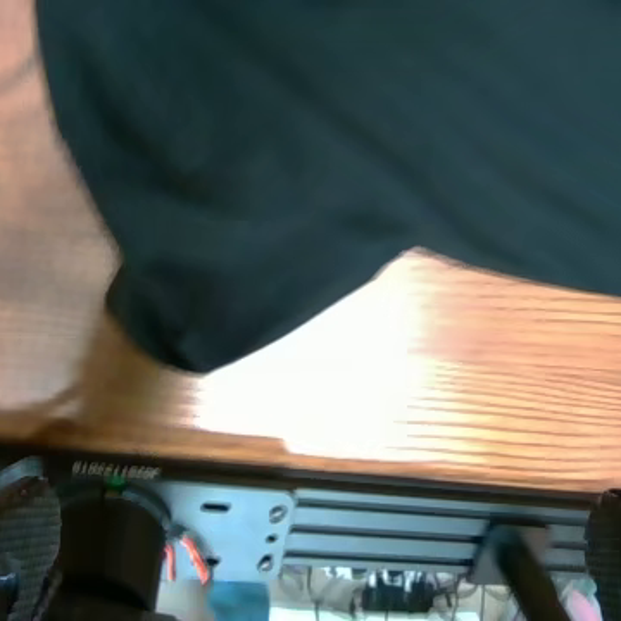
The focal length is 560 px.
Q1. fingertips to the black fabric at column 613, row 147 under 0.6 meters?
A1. Yes.

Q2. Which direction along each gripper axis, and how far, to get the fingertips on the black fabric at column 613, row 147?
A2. Right by 0.149 meters, up by 0.022 meters, forward by 0.228 meters.

